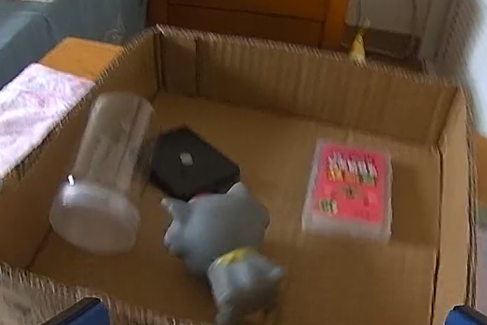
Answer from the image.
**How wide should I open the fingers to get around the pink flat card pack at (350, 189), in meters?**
0.056 meters

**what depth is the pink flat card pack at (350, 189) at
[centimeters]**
34.0 centimeters

